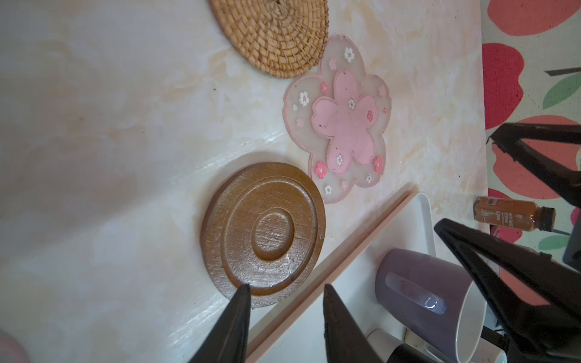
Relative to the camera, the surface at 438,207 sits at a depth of 35.2 cm.
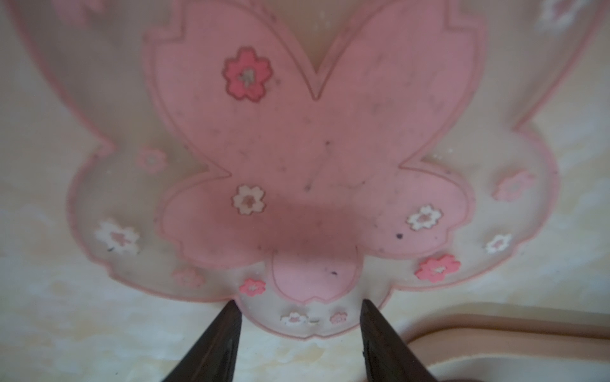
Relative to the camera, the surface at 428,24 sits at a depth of 4.6 cm.
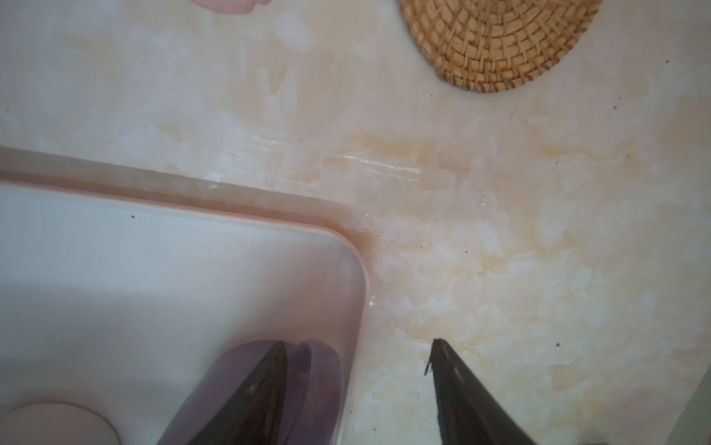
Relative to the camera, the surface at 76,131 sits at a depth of 11.5 cm.
